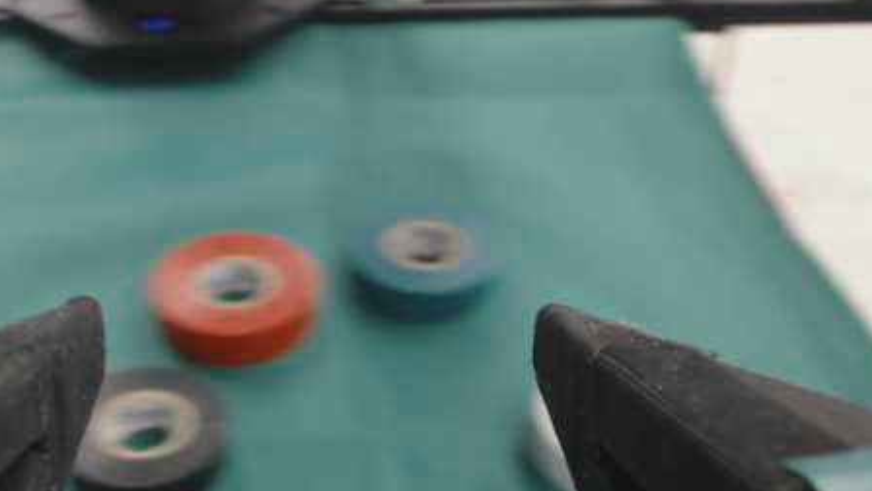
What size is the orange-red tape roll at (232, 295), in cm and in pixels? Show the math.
True size ≈ 7.5 cm
Edge pixels: (150, 299), (318, 299)
Size in pixels = 318 − 150 = 168 px
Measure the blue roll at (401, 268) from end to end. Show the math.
True size ≈ 6.6 cm
Edge pixels: (352, 274), (490, 260)
Size in pixels = √((490 − 352)² + (274 − 260)²) = 139 px
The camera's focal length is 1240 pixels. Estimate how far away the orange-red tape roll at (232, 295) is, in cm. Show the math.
Depth = focal length × true size ÷ size in pixels = 1240 × 7.5 ÷ 168 = 55.4 cm
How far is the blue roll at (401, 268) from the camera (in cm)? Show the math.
Depth = focal length × true size ÷ size in pixels = 1240 × 6.6 ÷ 139 = 58.9 cm
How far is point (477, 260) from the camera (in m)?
0.586
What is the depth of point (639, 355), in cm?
13.5
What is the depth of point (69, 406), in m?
0.144
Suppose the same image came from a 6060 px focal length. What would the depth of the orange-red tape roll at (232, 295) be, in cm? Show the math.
Depth = focal length × true size ÷ size in pixels = 6060 × 7.5 ÷ 168 = 270.5 cm
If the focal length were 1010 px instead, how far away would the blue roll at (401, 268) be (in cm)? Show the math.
Depth = focal length × true size ÷ size in pixels = 1010 × 6.6 ÷ 139 = 48.0 cm
